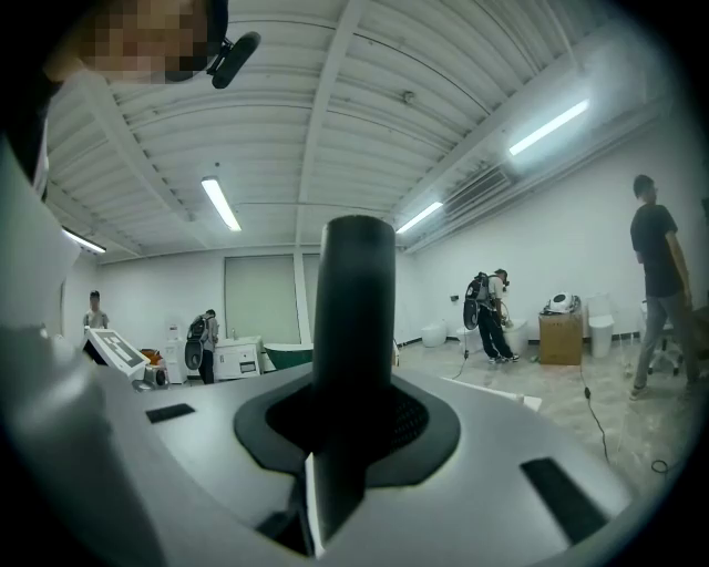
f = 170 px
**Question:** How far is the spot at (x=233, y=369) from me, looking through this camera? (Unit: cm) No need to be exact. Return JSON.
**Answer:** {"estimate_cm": 246}

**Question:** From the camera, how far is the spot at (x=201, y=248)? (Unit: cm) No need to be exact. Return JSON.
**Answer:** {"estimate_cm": 289}

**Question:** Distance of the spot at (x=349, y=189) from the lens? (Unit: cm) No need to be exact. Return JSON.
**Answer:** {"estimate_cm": 242}

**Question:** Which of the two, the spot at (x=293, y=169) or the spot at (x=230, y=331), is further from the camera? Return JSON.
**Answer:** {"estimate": "spot at (x=230, y=331)"}

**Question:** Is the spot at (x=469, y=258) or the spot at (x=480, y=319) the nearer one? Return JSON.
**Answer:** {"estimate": "spot at (x=480, y=319)"}

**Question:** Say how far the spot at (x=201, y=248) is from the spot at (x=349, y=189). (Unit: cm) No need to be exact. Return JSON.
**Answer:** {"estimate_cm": 339}

